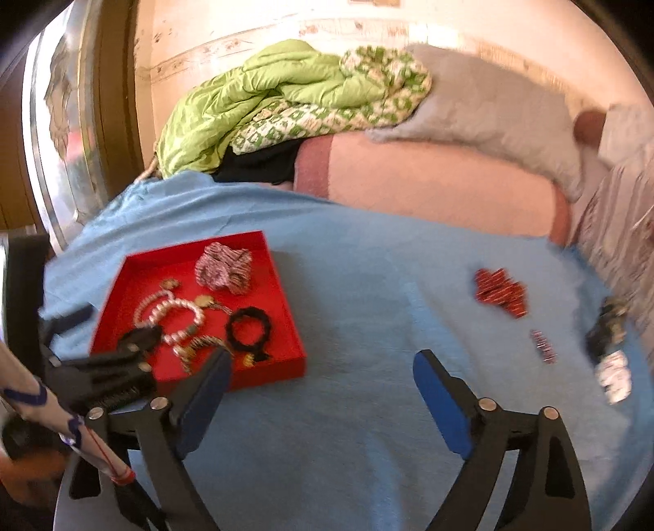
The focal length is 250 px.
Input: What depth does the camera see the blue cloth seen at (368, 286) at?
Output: about 34.0cm
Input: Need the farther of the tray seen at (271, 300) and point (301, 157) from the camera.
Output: point (301, 157)
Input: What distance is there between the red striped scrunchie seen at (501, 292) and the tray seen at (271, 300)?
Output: about 31.6cm
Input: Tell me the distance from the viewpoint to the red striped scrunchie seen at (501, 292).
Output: about 28.9cm
